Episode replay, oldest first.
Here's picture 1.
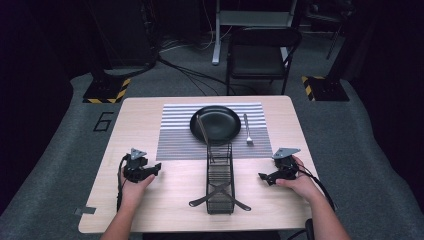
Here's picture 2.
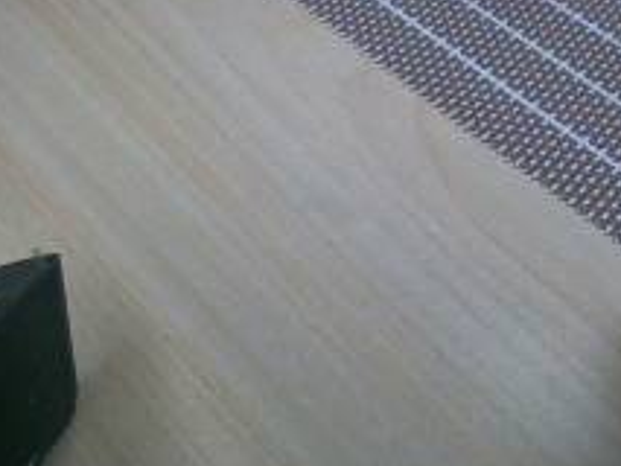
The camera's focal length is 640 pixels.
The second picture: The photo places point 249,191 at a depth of 4 inches.
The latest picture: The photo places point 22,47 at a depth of 5 inches.
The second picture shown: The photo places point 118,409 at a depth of 4 inches.
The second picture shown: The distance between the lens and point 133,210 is 4 inches.
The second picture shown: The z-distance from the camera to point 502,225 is 4 inches.
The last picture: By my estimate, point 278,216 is 4 inches from the camera.
